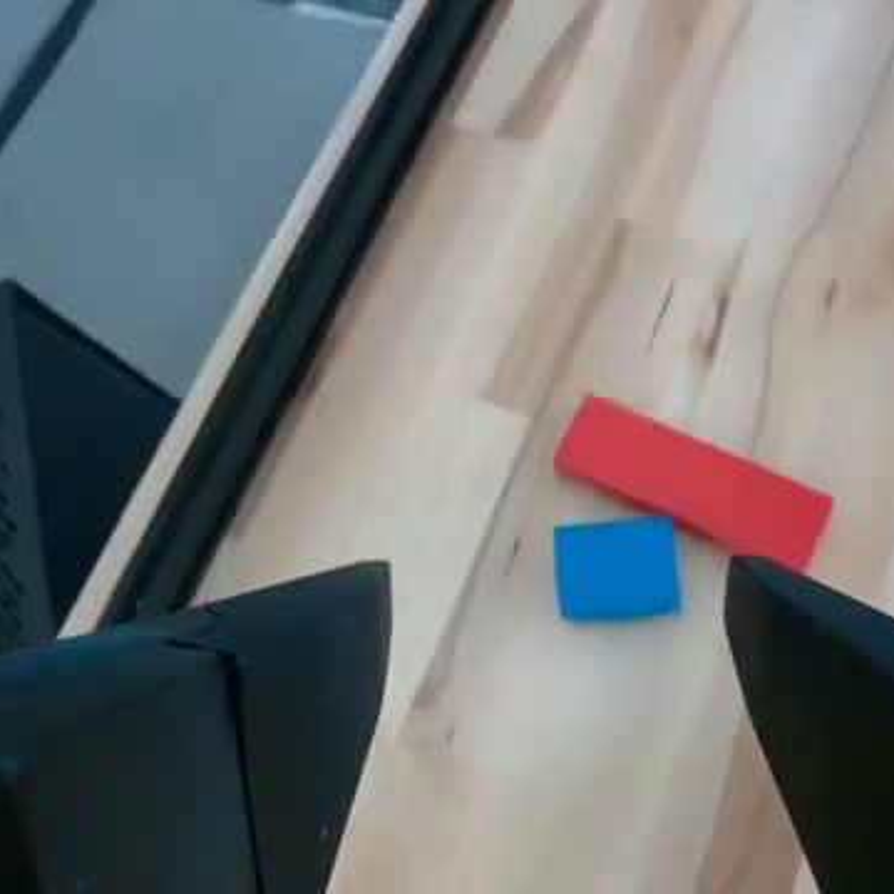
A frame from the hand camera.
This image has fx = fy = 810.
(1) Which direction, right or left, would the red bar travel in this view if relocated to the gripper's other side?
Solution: Left
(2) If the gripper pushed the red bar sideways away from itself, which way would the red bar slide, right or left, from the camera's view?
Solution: Right
